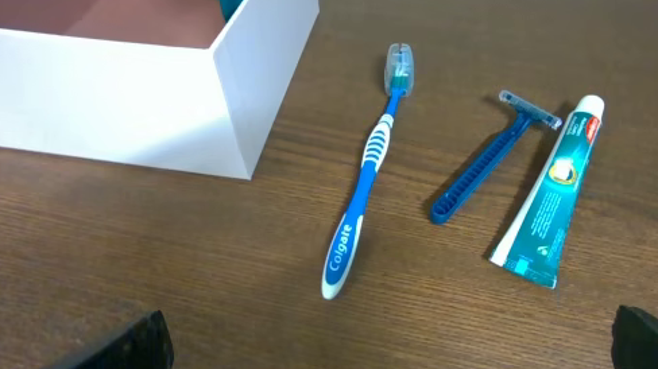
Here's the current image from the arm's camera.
the toothpaste tube at (553, 197) L/R ... right
jaw tip to the razor at (484, 163) distance ... 7.6 inches
gripper advance to level with the toothpaste tube at (553, 197) ... 5.8 inches
gripper tip distance to the toothbrush at (371, 177) ... 6.6 inches
